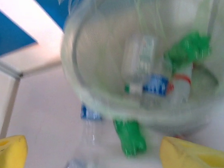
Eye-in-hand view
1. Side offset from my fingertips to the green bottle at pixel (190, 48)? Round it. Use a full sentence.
The lateral shift required before the jaws line up with the green bottle at pixel (190, 48) is 0.20 meters to the right.
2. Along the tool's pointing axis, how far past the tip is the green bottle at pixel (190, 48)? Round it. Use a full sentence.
Looking down the gripper's axis, the fingertips are behind the green bottle at pixel (190, 48) by 0.27 meters.
